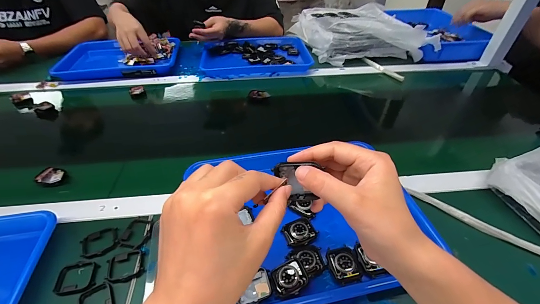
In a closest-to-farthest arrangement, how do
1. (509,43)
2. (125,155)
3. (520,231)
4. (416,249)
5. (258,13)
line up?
(416,249), (520,231), (509,43), (258,13), (125,155)

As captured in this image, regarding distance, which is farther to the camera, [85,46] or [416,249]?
[85,46]

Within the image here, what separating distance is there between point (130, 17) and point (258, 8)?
0.459 meters

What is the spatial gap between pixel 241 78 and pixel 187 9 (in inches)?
18.78

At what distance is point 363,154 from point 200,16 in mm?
1022

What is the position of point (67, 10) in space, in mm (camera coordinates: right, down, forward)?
(-739, -517, 969)

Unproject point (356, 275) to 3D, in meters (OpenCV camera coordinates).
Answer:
(0.105, 0.150, 0.323)

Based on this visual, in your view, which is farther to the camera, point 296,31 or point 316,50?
point 296,31

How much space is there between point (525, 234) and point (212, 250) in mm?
475

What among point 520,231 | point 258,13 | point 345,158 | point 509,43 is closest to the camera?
point 345,158

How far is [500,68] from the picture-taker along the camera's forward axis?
73.2cm

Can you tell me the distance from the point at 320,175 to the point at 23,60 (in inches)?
40.98

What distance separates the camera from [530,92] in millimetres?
696

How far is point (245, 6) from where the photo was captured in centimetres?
100.8

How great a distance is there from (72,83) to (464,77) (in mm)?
1102

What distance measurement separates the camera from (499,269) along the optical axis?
355 mm

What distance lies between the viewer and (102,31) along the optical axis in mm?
958

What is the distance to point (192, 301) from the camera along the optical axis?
158 mm

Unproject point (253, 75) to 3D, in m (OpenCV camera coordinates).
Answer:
(-0.047, -0.218, 0.757)

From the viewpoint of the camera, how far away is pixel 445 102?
2.587 ft

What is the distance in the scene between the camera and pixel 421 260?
199 millimetres

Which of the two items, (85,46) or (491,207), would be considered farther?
(85,46)

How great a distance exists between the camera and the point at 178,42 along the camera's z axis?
2.898 ft
